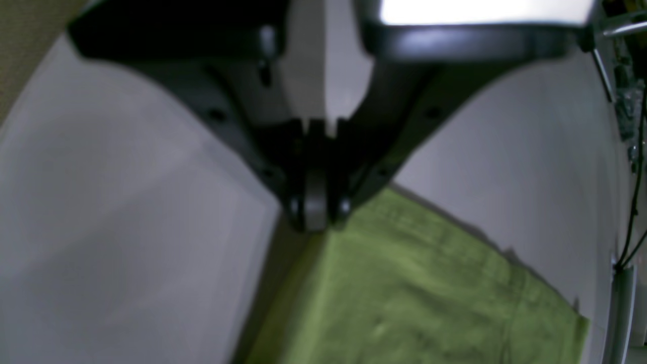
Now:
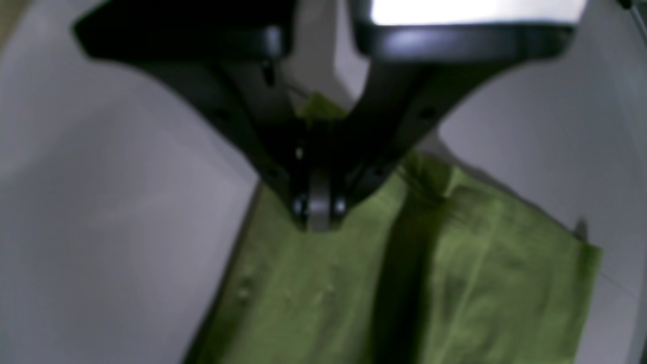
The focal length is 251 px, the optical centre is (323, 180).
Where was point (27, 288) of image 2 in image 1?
out of view
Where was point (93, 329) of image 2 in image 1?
out of view
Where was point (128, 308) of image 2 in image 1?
out of view
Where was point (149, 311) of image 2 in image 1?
out of view
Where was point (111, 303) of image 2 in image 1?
out of view
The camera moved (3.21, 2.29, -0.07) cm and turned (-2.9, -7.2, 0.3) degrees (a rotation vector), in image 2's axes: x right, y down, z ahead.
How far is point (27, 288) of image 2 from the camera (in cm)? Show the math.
Same point in image 1: out of view, so can't triangulate
Depth ≈ 7.6 cm
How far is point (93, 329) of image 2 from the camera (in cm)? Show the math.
Same point in image 1: out of view, so can't triangulate
Depth ≈ 8.2 cm
